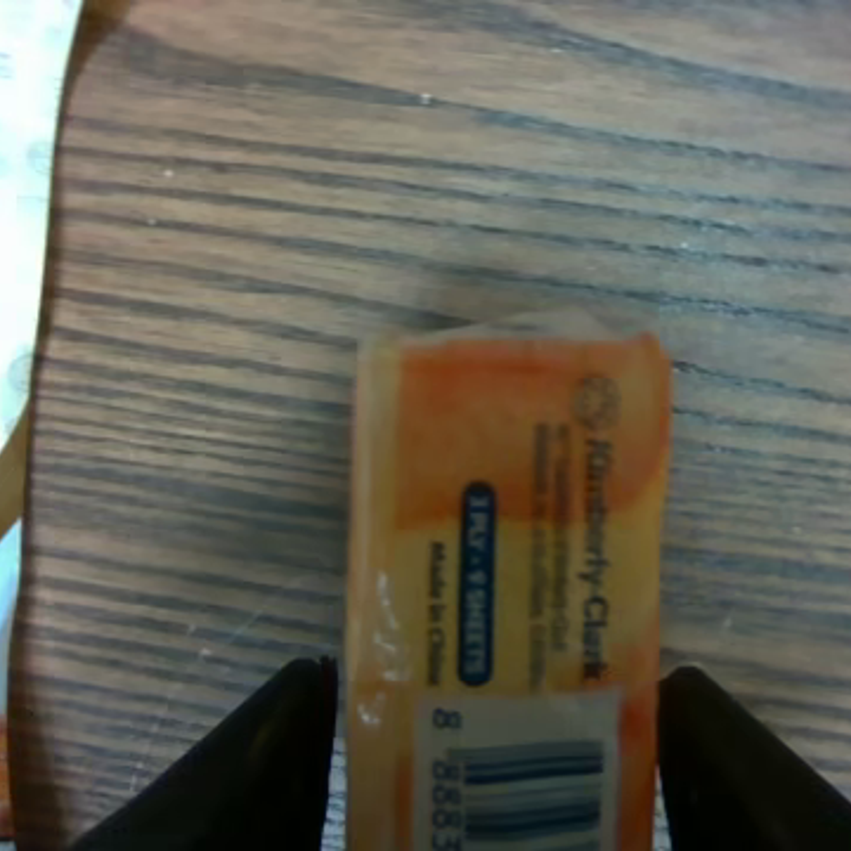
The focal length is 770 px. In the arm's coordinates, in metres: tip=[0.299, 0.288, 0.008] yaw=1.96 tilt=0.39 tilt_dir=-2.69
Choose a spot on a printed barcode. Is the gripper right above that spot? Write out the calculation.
Printed barcode: pixel (535, 790)
Going straight down, the gripper lands at: (500, 704)
Gap right in the picture ≈ 0.004 m
Gap up in the picture ≈ -0.001 m
Picture right, in the arm's axes = (cos(yaw), sin(yaw)) = (cos(1.96), sin(1.96)) = (-0.379, 0.925)
Picture up, in the arm's axes = (-sin(yaw), cos(yaw)) = (-0.925, -0.379)
Move = gap right * picture right + gap up * picture up = 0.004 * (-0.379, 0.925) + (-0.001) * (-0.925, -0.379) = (-0.001, 0.004) m
Target = tip + move = (0.299, 0.288) + (-0.001, 0.004) = (0.298, 0.292) m
Length of the move = sqrt((-0.001)^2 + 0.004^2) = 0.004 m
Lined up (within 0.02 m)? 0.004 < 0.02, so yes
